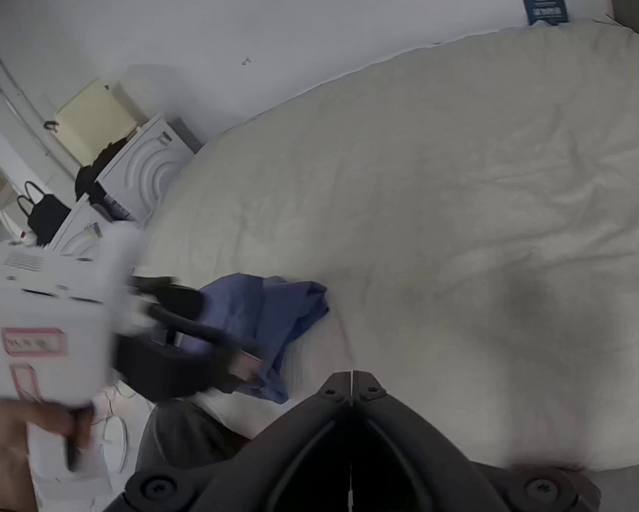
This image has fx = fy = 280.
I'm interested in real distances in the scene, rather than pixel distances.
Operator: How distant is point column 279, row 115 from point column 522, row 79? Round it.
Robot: 83cm
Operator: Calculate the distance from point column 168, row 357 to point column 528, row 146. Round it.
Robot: 47cm
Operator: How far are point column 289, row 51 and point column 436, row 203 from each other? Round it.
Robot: 113cm
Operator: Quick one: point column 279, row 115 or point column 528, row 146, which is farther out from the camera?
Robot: point column 279, row 115
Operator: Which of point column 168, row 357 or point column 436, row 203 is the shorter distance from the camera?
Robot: point column 168, row 357
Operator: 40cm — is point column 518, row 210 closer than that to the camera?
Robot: yes
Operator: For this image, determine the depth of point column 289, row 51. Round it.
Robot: 103cm
